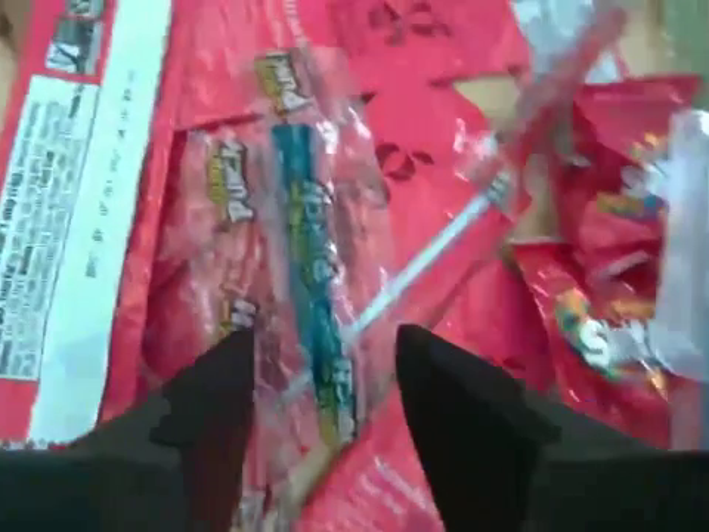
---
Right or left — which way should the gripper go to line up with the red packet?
left
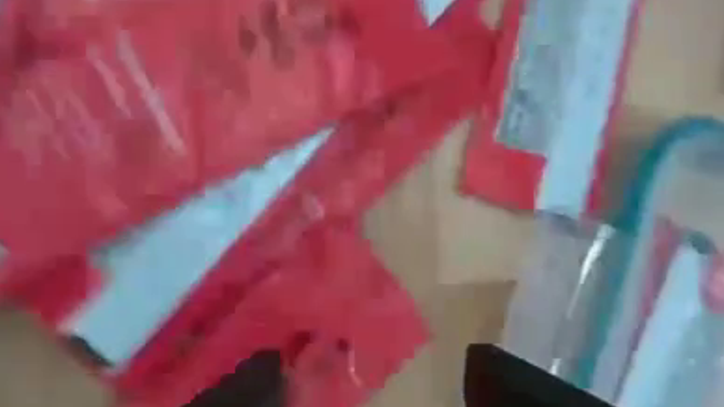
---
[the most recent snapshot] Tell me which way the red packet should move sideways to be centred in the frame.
left
